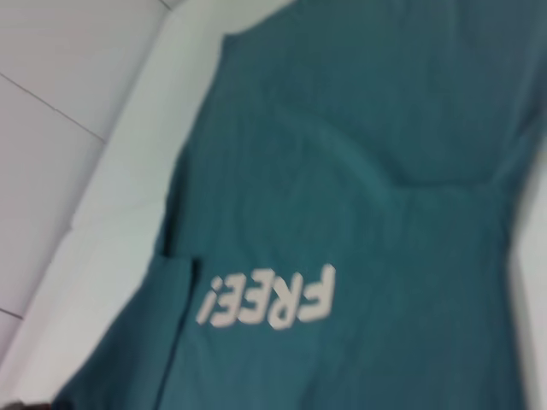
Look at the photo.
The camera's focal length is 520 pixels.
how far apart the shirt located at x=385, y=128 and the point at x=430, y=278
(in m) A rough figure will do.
0.17 metres.
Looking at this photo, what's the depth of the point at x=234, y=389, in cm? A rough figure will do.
45 centimetres.
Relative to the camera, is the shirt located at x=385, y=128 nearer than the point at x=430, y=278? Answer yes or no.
No.
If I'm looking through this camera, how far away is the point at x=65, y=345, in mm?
729 millimetres.
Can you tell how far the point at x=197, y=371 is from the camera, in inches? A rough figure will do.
19 inches.
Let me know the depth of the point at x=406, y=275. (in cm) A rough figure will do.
38 centimetres.
